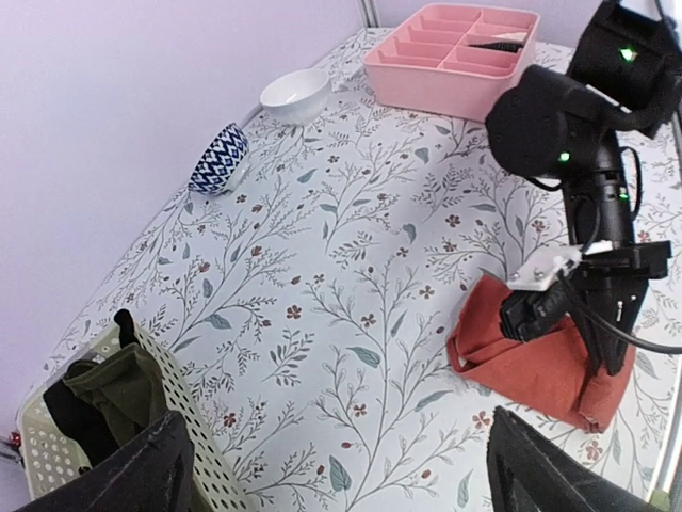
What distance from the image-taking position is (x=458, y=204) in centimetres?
39.7

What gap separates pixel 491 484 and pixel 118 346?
0.36m

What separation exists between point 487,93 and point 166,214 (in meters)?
0.51

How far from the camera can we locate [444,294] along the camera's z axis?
33.7 cm

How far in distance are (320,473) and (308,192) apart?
335 millimetres

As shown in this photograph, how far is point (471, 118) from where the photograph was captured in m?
0.47

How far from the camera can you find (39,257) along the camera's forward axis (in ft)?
1.28

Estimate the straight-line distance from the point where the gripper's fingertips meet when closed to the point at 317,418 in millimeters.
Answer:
226

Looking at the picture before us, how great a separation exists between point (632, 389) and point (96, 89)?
2.301ft

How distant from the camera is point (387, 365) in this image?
12.25 inches

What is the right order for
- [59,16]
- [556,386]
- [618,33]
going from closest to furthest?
1. [618,33]
2. [556,386]
3. [59,16]

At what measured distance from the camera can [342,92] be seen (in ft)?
2.02

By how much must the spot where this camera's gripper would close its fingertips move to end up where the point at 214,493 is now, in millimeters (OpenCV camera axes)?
(-91, 127, 123)

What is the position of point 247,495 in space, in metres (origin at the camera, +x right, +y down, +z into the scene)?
(-0.080, 0.216, 0.265)

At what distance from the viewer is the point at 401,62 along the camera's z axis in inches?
20.50

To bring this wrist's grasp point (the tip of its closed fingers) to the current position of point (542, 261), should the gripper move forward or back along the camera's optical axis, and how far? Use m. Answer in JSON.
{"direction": "forward", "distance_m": 0.124}

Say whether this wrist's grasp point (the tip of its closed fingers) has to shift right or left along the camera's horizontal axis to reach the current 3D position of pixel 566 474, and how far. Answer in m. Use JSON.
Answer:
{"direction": "right", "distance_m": 0.048}

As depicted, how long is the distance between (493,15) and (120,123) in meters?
0.67

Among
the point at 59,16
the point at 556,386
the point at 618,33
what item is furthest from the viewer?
the point at 59,16

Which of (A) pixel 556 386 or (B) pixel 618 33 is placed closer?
(B) pixel 618 33

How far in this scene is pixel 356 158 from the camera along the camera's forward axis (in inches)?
19.29

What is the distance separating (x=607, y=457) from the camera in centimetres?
20.5

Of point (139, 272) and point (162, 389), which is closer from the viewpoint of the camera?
point (162, 389)

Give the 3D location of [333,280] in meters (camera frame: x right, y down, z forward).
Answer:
(-0.005, 0.031, 0.381)

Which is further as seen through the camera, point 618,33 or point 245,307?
point 245,307

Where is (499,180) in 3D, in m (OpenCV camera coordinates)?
(0.194, -0.084, 0.402)

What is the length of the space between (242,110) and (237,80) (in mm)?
58
